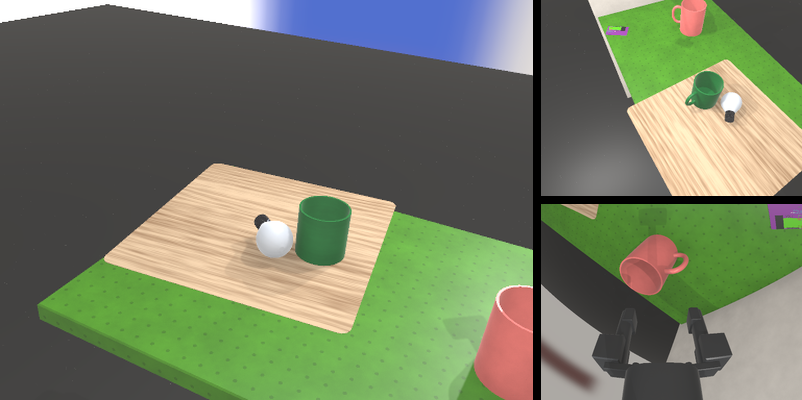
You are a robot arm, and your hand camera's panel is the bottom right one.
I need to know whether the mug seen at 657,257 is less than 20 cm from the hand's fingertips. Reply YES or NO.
YES

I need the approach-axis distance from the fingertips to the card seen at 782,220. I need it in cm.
9.5 cm in the pointing direction.

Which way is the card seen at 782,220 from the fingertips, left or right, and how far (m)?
It comes to 0.224 m to the right.

